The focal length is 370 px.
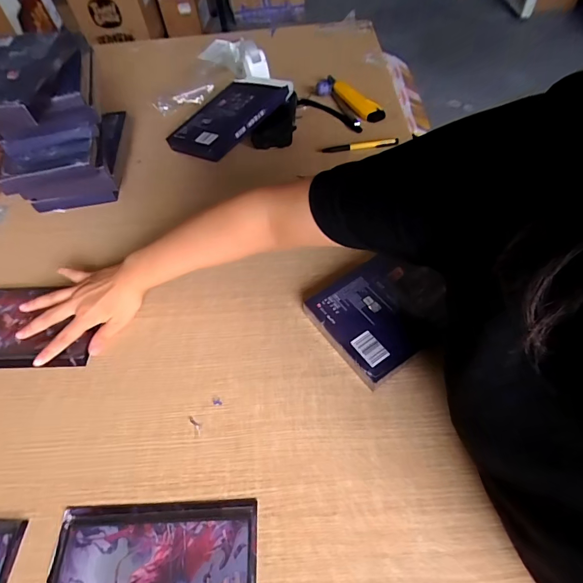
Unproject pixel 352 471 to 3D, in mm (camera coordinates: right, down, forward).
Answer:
(61, 179, 370)

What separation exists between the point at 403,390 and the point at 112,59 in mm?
1126

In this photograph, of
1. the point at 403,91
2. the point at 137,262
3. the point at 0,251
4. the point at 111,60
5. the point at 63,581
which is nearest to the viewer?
the point at 63,581

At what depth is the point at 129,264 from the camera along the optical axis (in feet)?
1.442

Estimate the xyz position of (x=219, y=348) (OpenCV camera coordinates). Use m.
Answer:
(-0.089, 0.070, 0.455)

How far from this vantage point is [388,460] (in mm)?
374

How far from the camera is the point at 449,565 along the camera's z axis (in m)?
0.324

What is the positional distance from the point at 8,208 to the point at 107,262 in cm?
23.4

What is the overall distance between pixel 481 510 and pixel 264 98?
0.686 metres

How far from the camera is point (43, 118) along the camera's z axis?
0.509 m

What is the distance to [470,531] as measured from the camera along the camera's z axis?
337 mm

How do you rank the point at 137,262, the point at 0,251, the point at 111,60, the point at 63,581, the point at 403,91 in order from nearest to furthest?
the point at 63,581 → the point at 137,262 → the point at 0,251 → the point at 111,60 → the point at 403,91

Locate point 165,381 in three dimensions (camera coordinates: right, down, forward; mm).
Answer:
(-148, 106, 435)

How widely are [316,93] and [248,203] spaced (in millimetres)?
516

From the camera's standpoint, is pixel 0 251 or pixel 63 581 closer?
pixel 63 581

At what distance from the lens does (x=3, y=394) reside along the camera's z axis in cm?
43.7

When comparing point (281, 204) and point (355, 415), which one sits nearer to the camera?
point (281, 204)

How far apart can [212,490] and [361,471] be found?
14.9 cm

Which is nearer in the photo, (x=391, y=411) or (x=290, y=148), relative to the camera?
(x=391, y=411)

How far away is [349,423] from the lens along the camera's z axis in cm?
39.8

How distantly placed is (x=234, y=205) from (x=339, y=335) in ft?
0.610

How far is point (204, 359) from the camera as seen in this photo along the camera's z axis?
44.7 cm

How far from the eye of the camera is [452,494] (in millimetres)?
355
